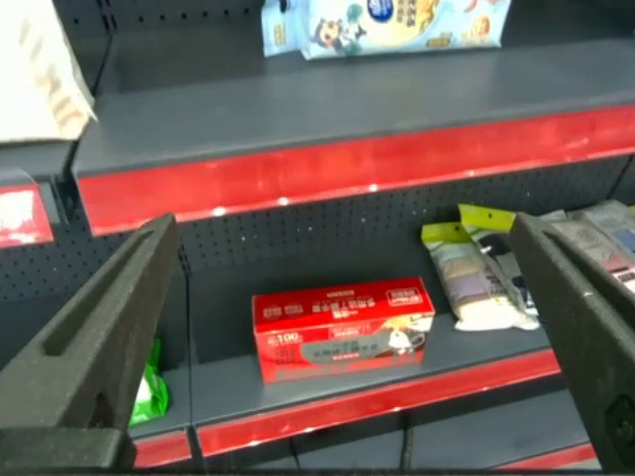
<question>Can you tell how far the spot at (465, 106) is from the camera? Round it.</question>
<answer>About 36 cm</answer>
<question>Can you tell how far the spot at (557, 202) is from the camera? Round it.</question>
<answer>About 88 cm</answer>
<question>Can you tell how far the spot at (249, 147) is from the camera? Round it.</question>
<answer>About 31 cm</answer>
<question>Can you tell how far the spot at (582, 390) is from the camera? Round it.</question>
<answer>About 9 cm</answer>
